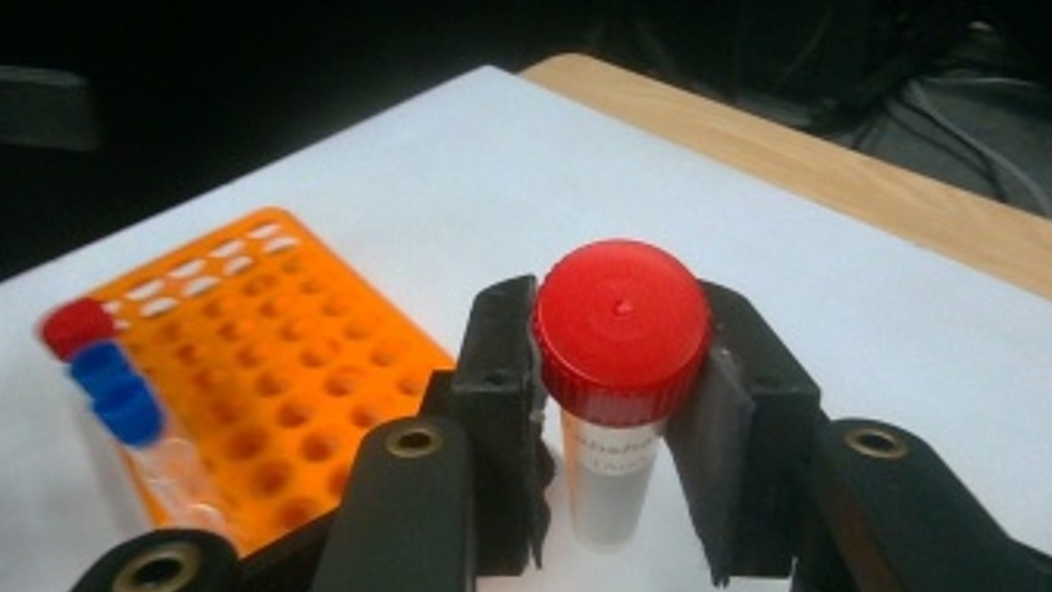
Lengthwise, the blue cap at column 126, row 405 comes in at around 2.2 cm.
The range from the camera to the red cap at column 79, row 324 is 22.0 cm.
